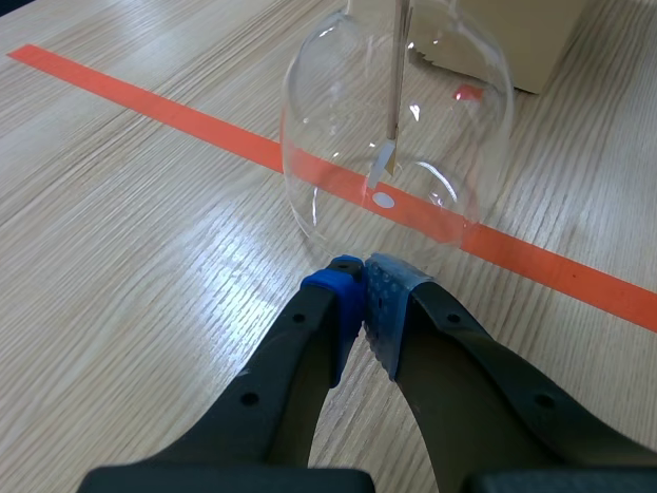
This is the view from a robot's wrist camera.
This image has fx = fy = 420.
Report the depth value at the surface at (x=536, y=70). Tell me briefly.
About 9.9 inches from the camera.
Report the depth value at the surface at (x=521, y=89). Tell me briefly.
About 10.5 inches from the camera.
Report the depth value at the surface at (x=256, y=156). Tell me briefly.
About 9.4 inches from the camera.
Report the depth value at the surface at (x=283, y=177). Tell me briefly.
About 9.0 inches from the camera.
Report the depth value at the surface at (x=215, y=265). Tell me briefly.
About 7.7 inches from the camera.
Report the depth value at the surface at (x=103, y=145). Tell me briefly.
About 9.7 inches from the camera.
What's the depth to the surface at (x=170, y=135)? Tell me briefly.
About 9.9 inches.
